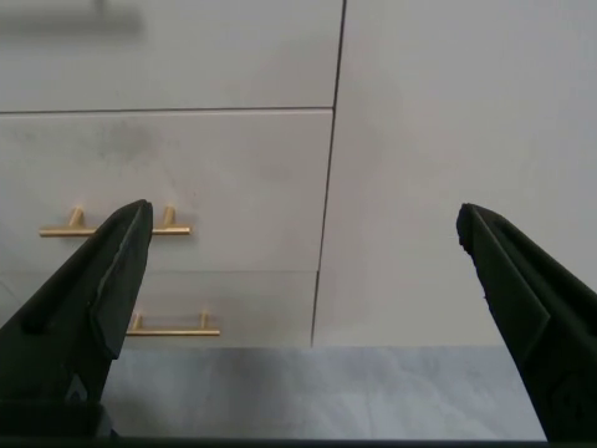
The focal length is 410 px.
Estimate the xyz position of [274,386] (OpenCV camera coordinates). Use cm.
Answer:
(-4.3, 28.5, 70.8)

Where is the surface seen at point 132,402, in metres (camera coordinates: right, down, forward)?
(-0.291, 0.313, 0.694)

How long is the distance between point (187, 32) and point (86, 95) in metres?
0.094

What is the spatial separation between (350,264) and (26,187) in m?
0.350

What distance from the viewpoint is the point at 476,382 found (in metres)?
0.714

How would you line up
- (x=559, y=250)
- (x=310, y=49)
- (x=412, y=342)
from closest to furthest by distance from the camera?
1. (x=310, y=49)
2. (x=559, y=250)
3. (x=412, y=342)

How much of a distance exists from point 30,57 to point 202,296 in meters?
0.349

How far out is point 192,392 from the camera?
2.306 feet

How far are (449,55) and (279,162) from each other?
0.154 m

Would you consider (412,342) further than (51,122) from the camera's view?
Yes

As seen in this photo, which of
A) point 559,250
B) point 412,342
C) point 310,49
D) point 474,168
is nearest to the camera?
point 310,49

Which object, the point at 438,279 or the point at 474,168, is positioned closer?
the point at 474,168

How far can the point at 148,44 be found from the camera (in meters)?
0.268

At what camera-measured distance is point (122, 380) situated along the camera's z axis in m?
0.716

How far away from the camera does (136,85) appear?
290 millimetres

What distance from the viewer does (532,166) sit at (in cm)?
37.9

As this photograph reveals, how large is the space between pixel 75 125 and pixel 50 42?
6.6 cm

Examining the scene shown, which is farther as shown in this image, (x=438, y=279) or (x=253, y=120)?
(x=438, y=279)

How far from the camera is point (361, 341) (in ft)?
2.228

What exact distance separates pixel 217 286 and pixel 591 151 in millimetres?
420

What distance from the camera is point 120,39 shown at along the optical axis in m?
0.263

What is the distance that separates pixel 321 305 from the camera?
579 mm

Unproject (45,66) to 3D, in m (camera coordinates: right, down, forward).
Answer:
(-0.178, -0.111, 0.273)
